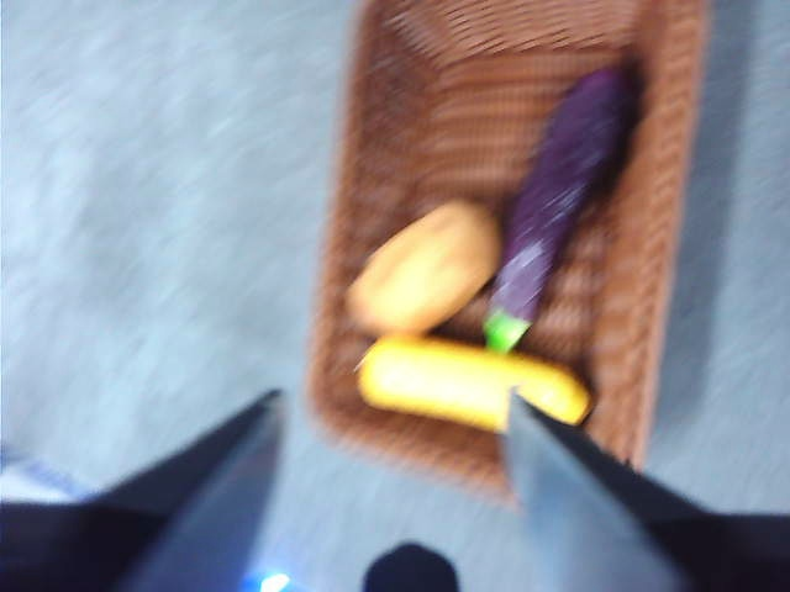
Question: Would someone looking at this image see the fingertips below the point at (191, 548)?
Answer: No

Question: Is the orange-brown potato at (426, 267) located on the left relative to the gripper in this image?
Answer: No

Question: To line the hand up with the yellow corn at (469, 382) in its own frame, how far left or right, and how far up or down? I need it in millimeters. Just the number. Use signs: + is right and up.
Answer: [37, -87]

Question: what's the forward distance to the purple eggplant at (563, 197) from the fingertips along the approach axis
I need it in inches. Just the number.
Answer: 7.3

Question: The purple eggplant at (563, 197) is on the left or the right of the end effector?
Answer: right

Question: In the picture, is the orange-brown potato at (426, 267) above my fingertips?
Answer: Yes

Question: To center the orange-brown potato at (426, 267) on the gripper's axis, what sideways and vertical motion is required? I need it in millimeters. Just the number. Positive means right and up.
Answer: [13, -24]

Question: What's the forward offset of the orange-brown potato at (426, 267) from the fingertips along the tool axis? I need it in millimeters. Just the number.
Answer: 176

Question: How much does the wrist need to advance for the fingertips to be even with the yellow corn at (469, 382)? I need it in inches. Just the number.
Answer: 6.2

